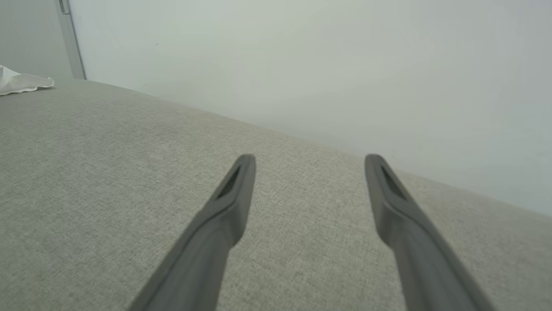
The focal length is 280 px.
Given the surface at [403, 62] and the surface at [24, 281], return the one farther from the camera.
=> the surface at [403, 62]
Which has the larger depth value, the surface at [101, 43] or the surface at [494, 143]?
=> the surface at [101, 43]
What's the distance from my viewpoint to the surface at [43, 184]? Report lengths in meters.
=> approx. 0.230 metres
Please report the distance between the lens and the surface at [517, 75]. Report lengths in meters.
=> approx. 0.339 metres
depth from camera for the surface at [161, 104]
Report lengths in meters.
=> approx. 0.444 metres
